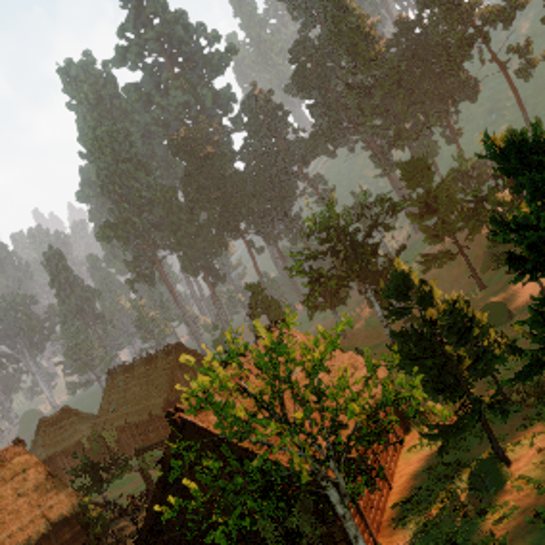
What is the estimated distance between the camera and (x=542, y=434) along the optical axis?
78.8ft

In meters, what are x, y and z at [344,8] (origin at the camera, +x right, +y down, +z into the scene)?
(8.95, -32.17, 71.90)

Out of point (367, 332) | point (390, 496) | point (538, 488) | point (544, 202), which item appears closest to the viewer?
point (544, 202)

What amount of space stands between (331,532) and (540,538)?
22.8 feet

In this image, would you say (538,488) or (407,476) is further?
(407,476)

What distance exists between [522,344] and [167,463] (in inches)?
942

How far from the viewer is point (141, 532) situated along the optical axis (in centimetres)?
2449

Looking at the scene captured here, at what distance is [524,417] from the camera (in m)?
27.4

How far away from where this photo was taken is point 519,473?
22.6 metres

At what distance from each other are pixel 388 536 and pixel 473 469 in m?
4.11

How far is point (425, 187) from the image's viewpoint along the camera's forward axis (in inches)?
2145

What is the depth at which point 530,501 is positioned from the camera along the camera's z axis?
21024 mm

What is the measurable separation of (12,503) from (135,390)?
2441cm

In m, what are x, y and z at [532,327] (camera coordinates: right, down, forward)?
(7.97, 1.61, 18.24)

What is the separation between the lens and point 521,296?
47071 millimetres

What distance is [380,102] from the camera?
73.3 metres

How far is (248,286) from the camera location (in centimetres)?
6399

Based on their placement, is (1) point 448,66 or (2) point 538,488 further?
(1) point 448,66

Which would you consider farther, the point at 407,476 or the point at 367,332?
the point at 367,332

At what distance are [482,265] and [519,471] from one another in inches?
1545

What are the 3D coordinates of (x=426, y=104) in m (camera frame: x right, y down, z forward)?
(18.96, -20.54, 71.92)

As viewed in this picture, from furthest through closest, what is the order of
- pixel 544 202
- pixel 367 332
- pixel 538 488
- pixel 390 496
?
1. pixel 367 332
2. pixel 390 496
3. pixel 538 488
4. pixel 544 202

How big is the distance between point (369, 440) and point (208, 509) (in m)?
8.58
